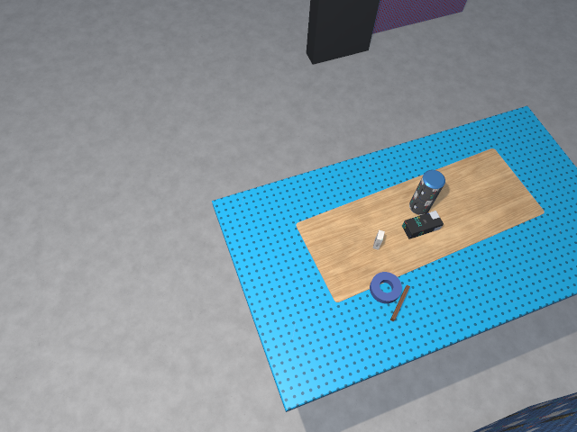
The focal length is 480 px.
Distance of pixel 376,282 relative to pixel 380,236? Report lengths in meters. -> About 0.11 metres
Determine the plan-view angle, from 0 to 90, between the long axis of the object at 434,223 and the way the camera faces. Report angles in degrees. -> About 67 deg
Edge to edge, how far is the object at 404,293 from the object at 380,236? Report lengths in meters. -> About 0.11 metres
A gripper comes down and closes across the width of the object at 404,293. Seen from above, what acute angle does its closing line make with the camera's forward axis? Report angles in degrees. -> About 61 deg
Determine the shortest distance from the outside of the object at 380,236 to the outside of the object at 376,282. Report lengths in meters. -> About 0.06 metres
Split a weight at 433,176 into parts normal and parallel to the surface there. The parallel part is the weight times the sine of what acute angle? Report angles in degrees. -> About 0 deg
